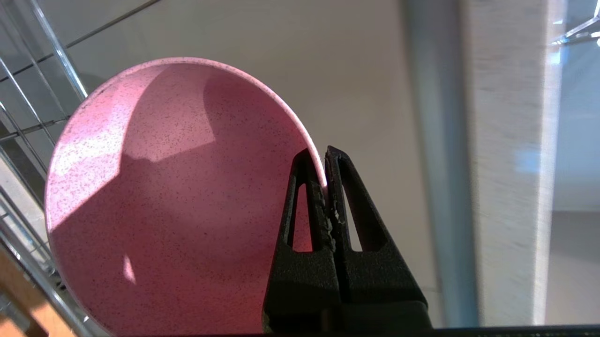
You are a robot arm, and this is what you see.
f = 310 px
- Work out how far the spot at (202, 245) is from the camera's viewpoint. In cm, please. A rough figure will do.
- 18 centimeters.
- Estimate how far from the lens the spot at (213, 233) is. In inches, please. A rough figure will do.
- 7 inches.
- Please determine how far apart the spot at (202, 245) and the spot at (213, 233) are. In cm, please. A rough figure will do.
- 1 centimeter.
